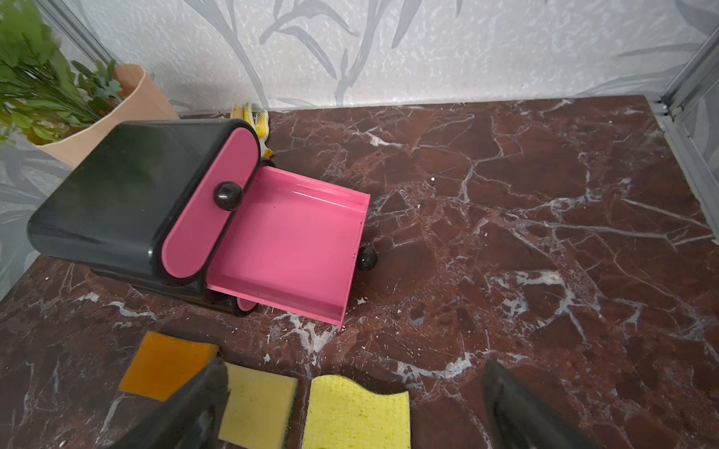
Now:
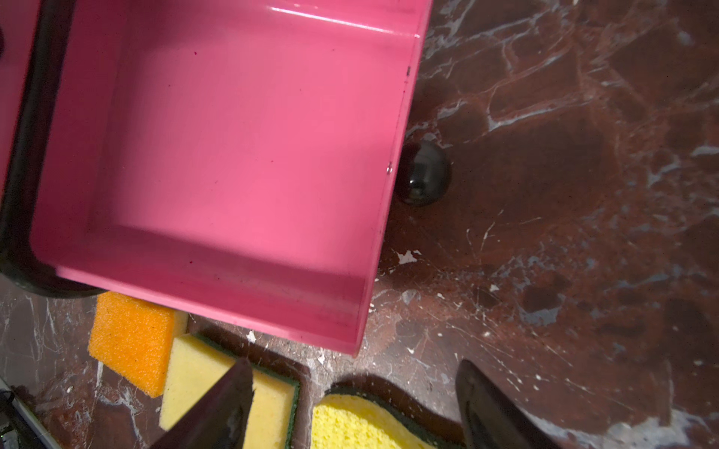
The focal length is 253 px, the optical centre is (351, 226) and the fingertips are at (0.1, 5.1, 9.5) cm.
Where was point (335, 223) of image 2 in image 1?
[331, 278]
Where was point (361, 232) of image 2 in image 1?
[341, 282]
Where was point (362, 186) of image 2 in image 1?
[342, 263]
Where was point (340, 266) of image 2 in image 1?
[332, 299]
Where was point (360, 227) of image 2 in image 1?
[341, 280]
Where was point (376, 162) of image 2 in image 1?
[348, 253]
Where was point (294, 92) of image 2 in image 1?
[316, 225]
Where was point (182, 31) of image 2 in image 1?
[269, 198]
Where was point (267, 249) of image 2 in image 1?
[299, 288]
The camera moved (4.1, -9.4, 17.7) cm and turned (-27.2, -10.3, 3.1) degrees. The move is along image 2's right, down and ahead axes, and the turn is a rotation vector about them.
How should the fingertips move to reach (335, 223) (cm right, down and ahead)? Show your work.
Same point in image 1: (331, 278)
Lens distortion: small, but non-square pixels can throw off triangulation
Depth by eye ≈ 14.5 cm
Right of the camera = (x - centre x) × depth / focal length = (335 - 351) × 14.5 / 253 = -0.9 cm
Down from the camera = (y - centre y) × depth / focal length = (223 - 226) × 14.5 / 253 = -0.2 cm
Offset = (right, down, depth) - fingertips = (-0.9, -0.2, 14.5) - (0.1, 5.1, 9.5) = (-1.0, -5.3, 5.0) cm
If I closed now, would that point be between the fingertips? no
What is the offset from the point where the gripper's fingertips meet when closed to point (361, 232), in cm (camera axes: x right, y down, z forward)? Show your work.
Same point in image 1: (341, 282)
Lens distortion: small, but non-square pixels can throw off triangulation
Depth by eye ≈ 14.4 cm
Right of the camera = (x - centre x) × depth / focal length = (361 - 351) × 14.4 / 253 = 0.6 cm
Down from the camera = (y - centre y) × depth / focal length = (232 - 226) × 14.4 / 253 = 0.3 cm
Offset = (right, down, depth) - fingertips = (0.6, 0.3, 14.4) - (0.1, 5.1, 9.5) = (0.5, -4.8, 4.9) cm
If I closed now, would that point be between the fingertips? no
